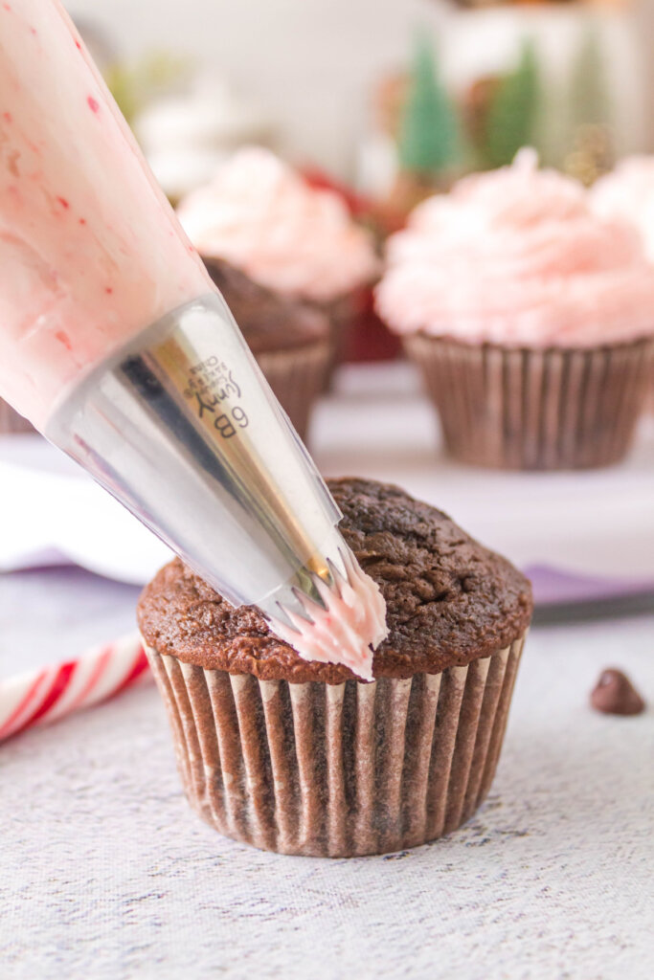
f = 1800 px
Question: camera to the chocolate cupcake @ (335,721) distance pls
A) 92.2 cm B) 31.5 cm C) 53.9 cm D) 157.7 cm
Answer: B

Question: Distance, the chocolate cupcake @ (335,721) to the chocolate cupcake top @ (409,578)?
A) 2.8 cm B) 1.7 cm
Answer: A

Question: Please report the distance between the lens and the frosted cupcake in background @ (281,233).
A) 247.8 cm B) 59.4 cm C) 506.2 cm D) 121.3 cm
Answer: B

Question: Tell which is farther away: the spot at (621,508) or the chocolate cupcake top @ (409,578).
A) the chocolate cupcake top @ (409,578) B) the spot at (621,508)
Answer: B

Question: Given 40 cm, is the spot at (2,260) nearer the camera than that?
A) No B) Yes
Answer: B

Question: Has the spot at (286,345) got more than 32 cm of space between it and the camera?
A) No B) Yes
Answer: B

